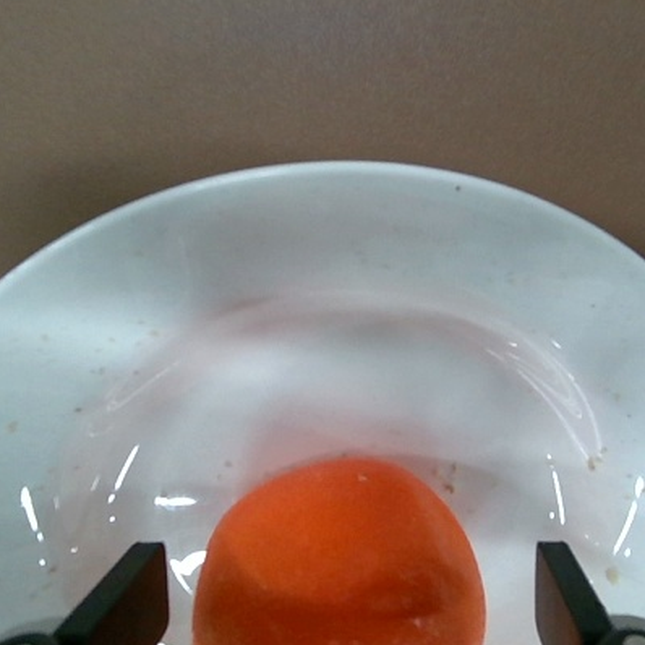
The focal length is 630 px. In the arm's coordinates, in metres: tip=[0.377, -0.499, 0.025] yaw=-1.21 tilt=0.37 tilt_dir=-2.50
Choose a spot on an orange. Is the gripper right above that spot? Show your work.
Orange: at (341, 579)
Going straight down, the gripper lands at: (353, 555)
Offset right in the picture ≈ -0.003 m
Offset up in the picture ≈ 0.016 m, after correcting for the viewing angle (in raw pixels, the point is below the landing spot)
Picture right, in the arm's axes = (cos(yaw), sin(yaw)) = (cos(-1.21), sin(-1.21)) = (0.353, -0.936)
Picture up, in the arm's axes = (-sin(yaw), cos(yaw)) = (0.936, 0.353)
Move = offset right · picture right + offset up · picture up = -0.003 · (0.353, -0.936) + 0.016 · (0.936, 0.353) = (0.014, 0.008) m
Goal = tip + move = (0.377, -0.499) + (0.014, 0.008) = (0.391, -0.491) m
Length of the move = √(0.014² + 0.008²) = 0.016 m
Lined up (within 0.02 m)? 0.016 < 0.02, so yes
